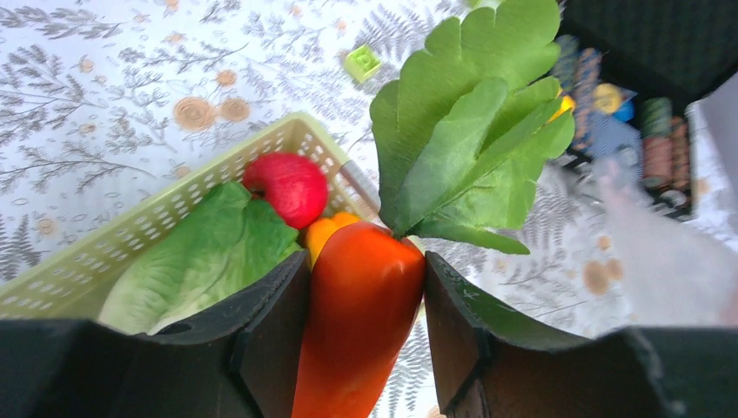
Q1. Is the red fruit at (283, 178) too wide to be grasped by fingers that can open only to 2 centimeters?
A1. Yes.

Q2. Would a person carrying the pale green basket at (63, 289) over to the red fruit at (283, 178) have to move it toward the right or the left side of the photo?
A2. Right.

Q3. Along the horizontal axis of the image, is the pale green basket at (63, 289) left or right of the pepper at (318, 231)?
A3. Left.

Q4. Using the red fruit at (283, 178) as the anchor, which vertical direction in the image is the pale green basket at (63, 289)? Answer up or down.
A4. Down.

